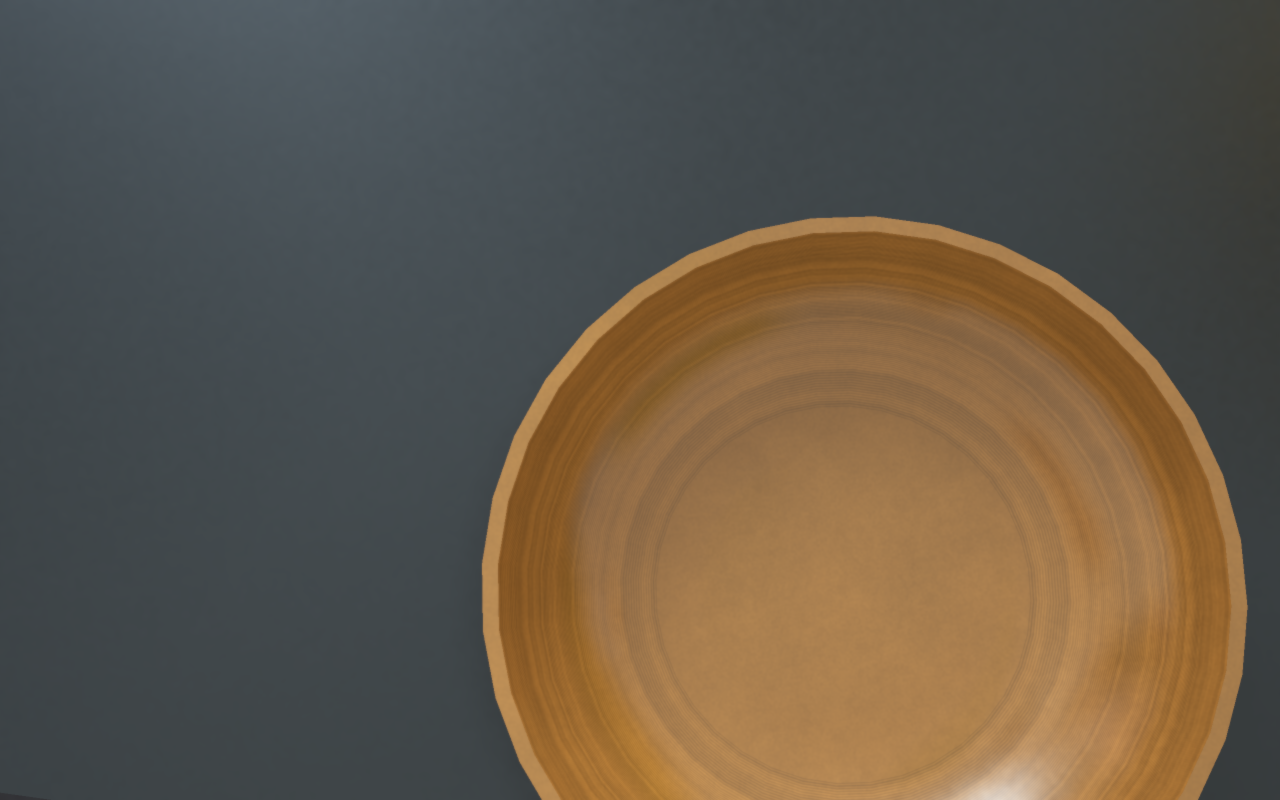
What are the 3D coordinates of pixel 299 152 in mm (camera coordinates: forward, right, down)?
(324, -75, -55)

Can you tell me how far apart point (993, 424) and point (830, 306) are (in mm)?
42

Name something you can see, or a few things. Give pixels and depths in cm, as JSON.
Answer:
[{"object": "bowl", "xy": [862, 538], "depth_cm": 30.5}]

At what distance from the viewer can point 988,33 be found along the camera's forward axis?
32.8 centimetres

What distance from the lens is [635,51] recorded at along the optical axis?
32.7cm

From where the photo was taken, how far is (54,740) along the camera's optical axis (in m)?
0.303

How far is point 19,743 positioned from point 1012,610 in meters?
0.207

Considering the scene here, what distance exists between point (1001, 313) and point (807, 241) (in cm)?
4.3

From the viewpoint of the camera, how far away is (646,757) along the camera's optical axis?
29.1 centimetres

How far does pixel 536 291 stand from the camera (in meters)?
0.318

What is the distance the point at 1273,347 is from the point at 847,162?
0.100 metres

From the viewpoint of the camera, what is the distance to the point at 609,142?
32.4 centimetres

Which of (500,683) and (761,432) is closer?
(500,683)

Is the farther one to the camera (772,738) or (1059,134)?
(1059,134)

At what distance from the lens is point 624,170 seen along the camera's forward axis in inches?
12.71

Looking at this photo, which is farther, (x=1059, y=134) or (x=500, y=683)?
(x=1059, y=134)

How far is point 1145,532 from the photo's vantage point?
0.956 feet

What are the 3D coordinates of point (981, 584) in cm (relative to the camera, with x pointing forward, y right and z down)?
(30.4, 7.1, 3.8)
